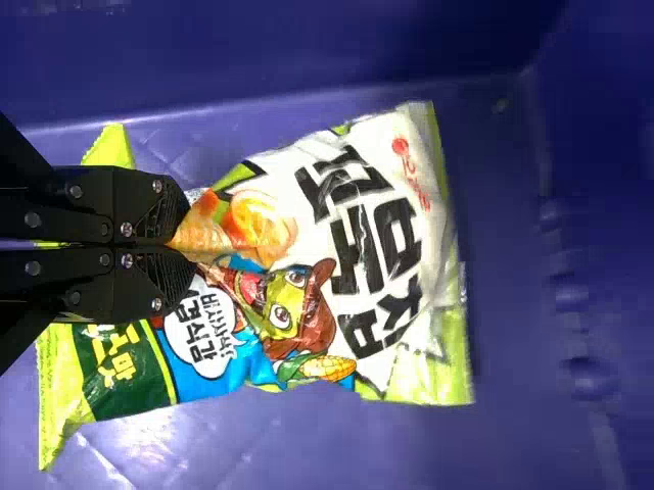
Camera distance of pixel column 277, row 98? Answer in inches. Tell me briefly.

The estimated depth of pixel column 277, row 98 from the camera is 10.5 in.

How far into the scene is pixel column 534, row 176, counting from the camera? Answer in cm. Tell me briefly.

Pixel column 534, row 176 appears at a camera distance of 25.3 cm.

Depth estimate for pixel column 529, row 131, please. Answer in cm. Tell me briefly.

The depth of pixel column 529, row 131 is 26.0 cm.

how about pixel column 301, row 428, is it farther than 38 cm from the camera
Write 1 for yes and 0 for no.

0

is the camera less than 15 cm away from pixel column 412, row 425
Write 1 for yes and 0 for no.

0

